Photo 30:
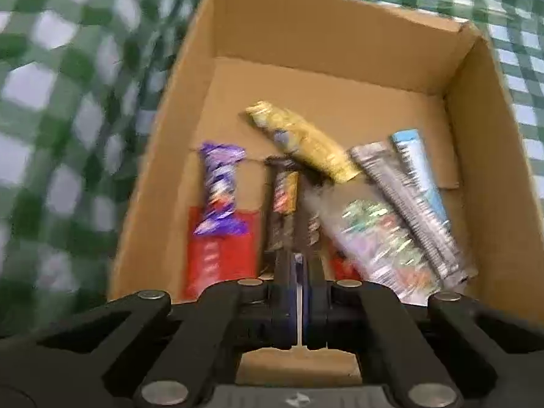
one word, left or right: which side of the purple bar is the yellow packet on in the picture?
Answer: right
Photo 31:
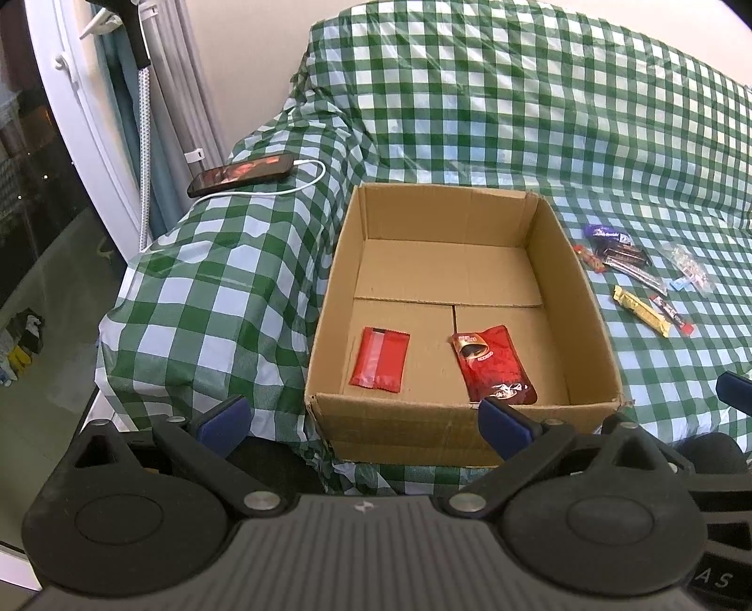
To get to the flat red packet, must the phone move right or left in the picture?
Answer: right
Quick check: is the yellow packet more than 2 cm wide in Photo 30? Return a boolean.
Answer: true
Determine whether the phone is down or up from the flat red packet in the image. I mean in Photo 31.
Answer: up
